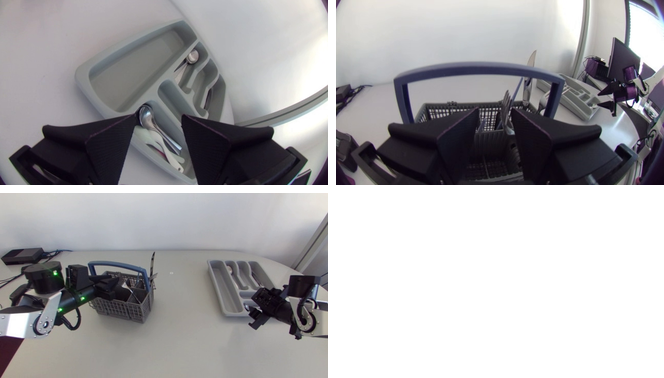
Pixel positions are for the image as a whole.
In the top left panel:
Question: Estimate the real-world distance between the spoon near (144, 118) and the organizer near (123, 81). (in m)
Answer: 0.070

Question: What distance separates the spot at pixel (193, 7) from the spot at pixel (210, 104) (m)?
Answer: 0.463

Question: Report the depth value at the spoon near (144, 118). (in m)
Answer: 0.177

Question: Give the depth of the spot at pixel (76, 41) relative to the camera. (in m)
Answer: 0.149

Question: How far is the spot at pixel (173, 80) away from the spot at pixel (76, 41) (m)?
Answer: 0.184

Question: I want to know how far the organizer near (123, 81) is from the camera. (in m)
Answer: 0.192

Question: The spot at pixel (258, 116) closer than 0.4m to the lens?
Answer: nope

